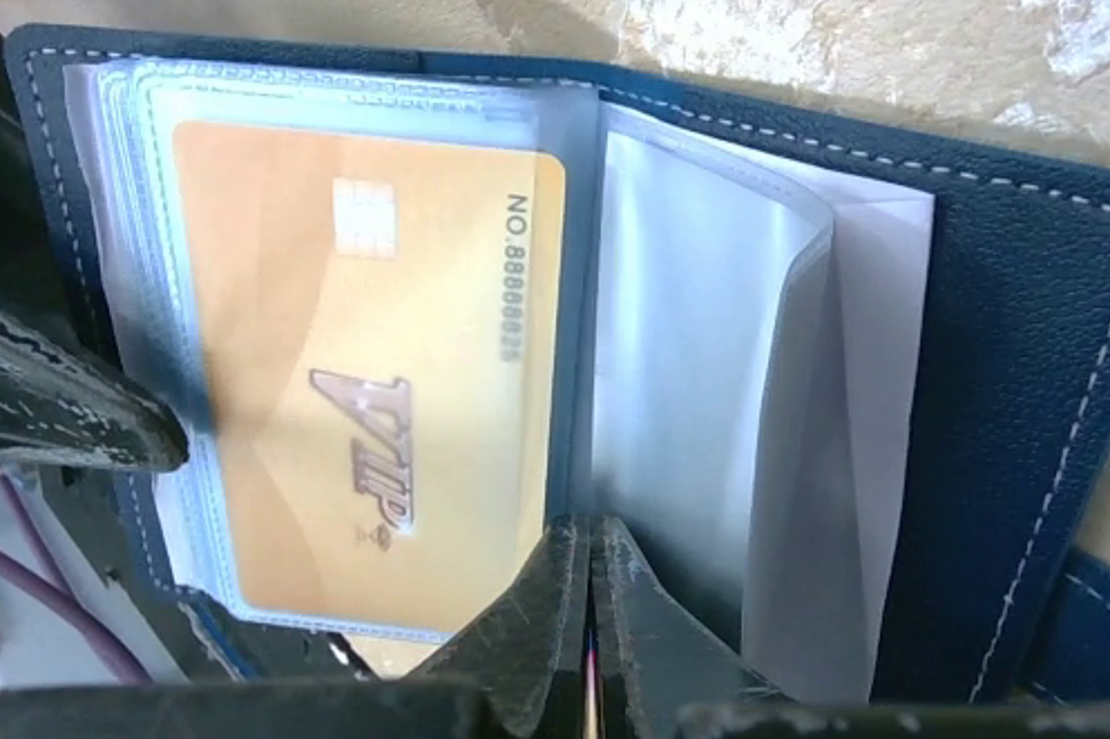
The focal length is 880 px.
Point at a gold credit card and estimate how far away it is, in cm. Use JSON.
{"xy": [376, 273], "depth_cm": 12.5}
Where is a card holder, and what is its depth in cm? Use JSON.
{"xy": [1057, 255], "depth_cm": 8.8}
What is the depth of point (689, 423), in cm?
12.1
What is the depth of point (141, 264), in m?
0.130
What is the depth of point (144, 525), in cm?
15.7
